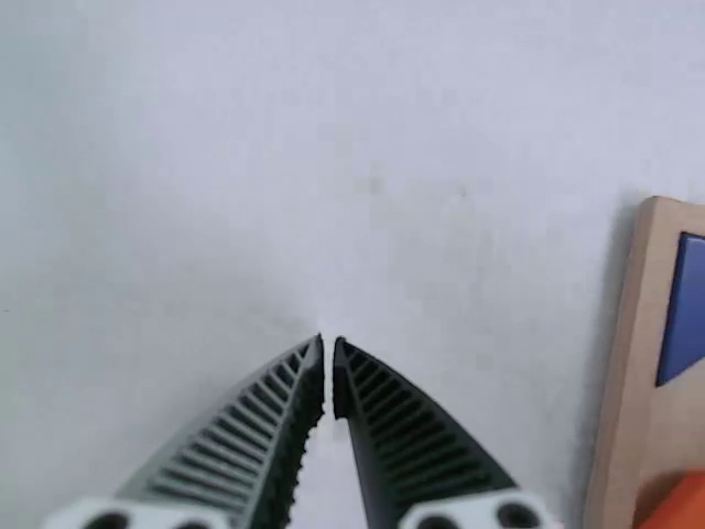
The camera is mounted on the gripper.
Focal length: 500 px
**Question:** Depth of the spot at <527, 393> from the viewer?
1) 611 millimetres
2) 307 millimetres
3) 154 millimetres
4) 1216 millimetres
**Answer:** 3

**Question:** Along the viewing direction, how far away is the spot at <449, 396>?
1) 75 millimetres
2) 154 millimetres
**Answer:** 2

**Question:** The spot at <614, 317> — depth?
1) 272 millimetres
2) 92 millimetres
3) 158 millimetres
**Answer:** 3

